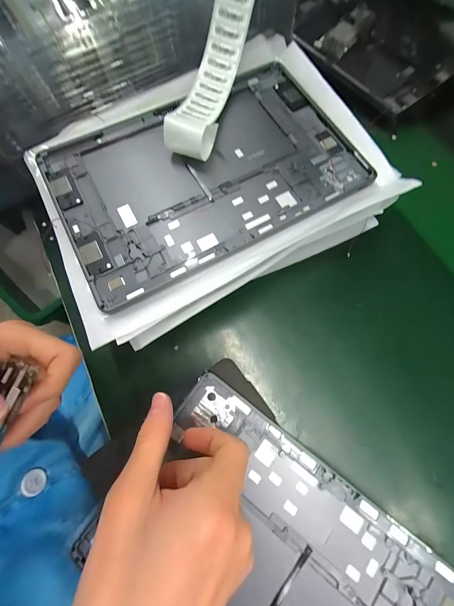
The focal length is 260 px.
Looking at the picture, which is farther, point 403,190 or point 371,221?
point 371,221

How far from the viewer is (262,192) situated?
0.768 ft

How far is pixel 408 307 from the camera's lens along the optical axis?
0.28 meters

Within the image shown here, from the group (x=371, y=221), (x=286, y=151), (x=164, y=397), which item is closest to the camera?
(x=164, y=397)

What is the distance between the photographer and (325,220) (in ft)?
0.76

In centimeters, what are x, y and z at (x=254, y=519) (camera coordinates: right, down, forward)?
(2.1, 16.8, 20.6)

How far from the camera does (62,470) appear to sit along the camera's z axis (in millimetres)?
252

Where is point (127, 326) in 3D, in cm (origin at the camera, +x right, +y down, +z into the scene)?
(-7.5, 1.8, 20.0)

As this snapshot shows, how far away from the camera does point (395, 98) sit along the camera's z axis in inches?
13.88

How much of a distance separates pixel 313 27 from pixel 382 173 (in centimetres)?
42.8

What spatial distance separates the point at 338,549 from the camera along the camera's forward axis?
200 millimetres

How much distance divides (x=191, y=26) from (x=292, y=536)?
0.44 m

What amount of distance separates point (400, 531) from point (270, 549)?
101mm

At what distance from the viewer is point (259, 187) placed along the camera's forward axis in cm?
23.4

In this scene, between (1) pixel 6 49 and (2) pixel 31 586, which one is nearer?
(2) pixel 31 586

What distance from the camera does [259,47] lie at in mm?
280

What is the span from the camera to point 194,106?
0.799 feet

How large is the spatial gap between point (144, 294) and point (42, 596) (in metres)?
0.23

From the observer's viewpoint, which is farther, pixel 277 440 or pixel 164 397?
pixel 277 440

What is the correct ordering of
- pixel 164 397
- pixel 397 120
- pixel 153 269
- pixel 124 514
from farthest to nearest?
pixel 397 120, pixel 153 269, pixel 164 397, pixel 124 514

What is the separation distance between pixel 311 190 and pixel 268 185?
0.04 m

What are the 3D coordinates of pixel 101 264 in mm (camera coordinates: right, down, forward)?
(-98, -30, 208)

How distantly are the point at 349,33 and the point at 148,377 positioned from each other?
0.56m
